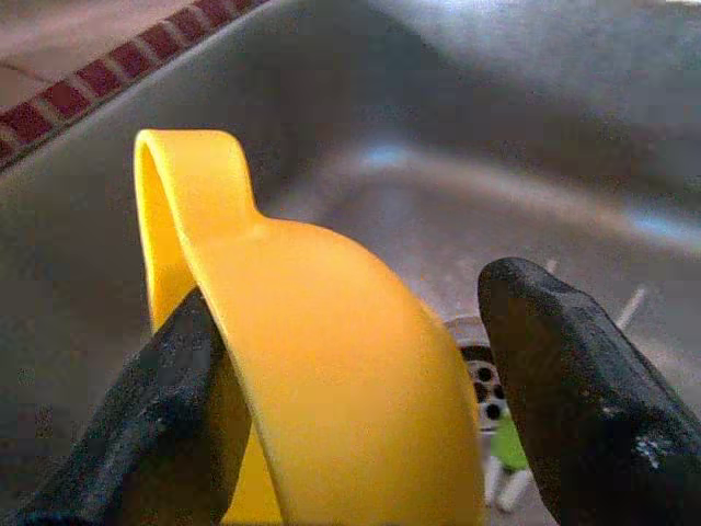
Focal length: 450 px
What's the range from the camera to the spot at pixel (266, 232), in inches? roughly 3.4in
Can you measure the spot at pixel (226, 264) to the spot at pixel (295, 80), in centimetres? roughly 24.2cm
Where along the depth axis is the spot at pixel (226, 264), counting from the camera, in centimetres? roughly 7.6cm
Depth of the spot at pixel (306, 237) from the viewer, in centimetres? roughly 8.9cm
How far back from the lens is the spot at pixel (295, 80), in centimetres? roughly 28.7cm
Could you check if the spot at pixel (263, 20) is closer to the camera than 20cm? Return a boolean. false
